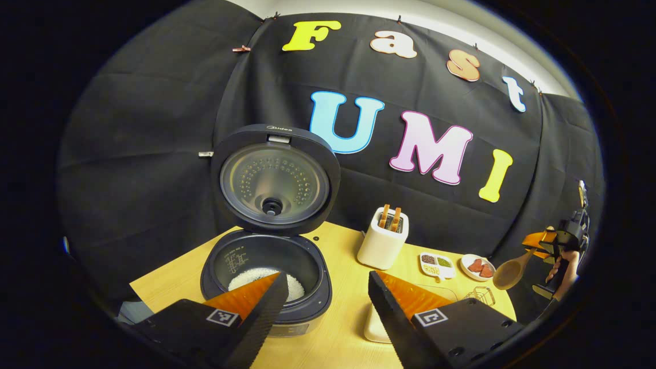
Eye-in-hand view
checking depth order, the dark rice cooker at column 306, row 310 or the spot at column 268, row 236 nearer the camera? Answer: The dark rice cooker at column 306, row 310
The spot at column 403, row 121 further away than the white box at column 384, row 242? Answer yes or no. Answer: Yes
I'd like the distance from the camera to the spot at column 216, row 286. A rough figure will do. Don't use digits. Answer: Twenty-one centimetres
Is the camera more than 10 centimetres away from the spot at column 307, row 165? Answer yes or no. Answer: Yes
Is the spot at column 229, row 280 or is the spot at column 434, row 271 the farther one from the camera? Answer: The spot at column 434, row 271
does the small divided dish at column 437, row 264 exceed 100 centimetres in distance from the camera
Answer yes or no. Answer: No
